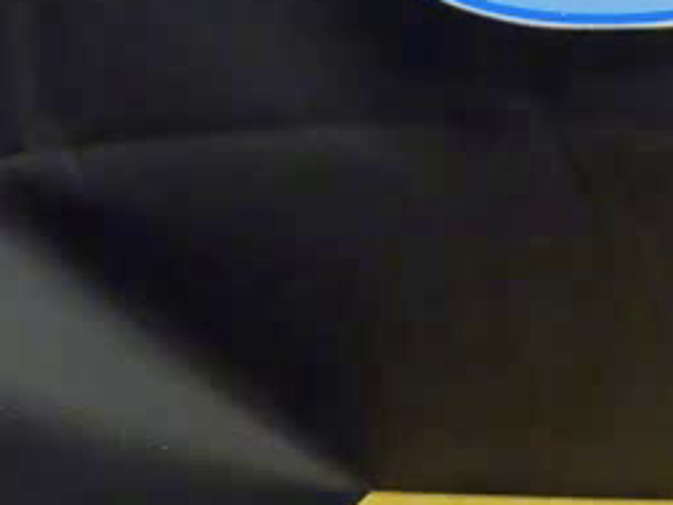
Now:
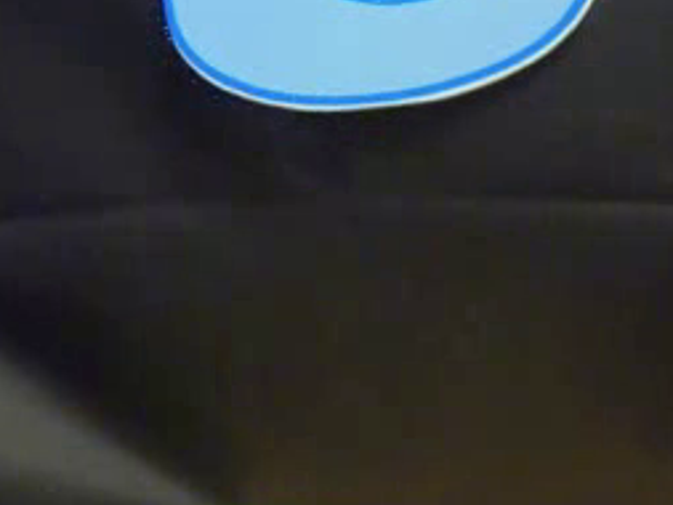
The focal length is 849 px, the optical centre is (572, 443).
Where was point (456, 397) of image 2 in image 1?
[662, 352]
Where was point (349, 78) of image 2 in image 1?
out of view
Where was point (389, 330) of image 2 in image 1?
[598, 277]
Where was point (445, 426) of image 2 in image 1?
[646, 384]
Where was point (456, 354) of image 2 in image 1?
[669, 305]
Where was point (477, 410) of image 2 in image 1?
out of view
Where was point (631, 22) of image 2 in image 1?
out of view
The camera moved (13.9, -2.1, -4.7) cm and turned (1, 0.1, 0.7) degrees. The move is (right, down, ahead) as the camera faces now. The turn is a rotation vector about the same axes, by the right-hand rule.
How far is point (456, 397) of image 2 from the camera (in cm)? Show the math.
In image 1: (662, 352)
Lens distortion: too large to triangulate
Estimated depth ~ 59.4 cm
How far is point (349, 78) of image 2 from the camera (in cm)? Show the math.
In image 1: out of view, so can't triangulate
Estimated depth ~ 46.9 cm
